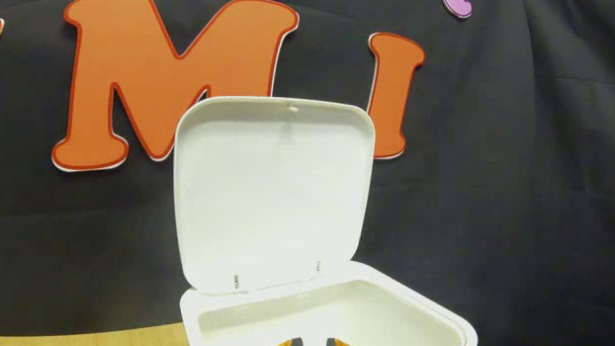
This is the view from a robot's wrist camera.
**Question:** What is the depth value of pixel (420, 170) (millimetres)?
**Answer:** It's roughly 699mm from the lens.

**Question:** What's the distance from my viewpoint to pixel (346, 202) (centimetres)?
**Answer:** Depth: 31.3cm.

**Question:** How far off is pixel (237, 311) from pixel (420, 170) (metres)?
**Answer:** Around 0.563m, point to point.

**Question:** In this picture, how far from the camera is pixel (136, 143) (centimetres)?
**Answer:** Looks like 41.8cm.

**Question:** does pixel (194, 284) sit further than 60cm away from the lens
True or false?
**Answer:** false

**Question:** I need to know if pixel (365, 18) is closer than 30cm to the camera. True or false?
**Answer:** false

